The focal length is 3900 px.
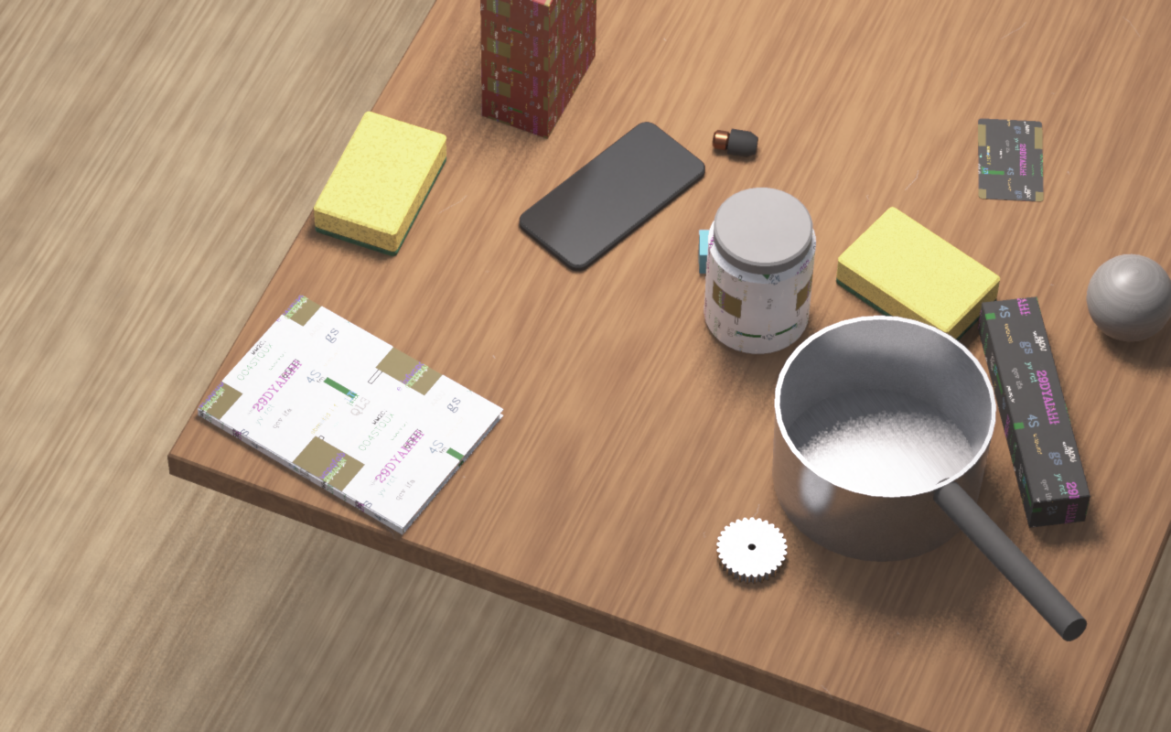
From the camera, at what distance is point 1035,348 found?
3.11 m

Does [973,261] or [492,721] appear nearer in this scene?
[973,261]

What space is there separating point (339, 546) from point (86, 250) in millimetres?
461

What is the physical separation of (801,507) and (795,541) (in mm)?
36

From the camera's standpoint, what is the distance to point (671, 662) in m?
3.80

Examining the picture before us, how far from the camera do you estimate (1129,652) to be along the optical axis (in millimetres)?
3815

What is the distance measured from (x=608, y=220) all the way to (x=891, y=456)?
1.050 ft

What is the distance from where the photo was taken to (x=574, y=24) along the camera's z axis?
322.7 cm

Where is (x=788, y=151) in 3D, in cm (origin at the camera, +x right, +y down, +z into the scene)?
(17.0, -18.0, 326.7)

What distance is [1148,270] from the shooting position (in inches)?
122.55

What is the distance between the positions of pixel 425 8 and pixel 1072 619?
64.33 inches

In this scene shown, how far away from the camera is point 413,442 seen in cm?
307.8

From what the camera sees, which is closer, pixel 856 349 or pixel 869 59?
pixel 856 349

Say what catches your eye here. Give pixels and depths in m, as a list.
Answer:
- sponge (916,275): 3.151 m

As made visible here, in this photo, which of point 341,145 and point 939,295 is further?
point 341,145

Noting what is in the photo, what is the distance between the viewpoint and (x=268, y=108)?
4.20 meters

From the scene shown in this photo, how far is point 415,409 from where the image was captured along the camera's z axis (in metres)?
3.10

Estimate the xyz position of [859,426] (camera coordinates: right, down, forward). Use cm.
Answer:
(21.8, 4.8, 310.0)
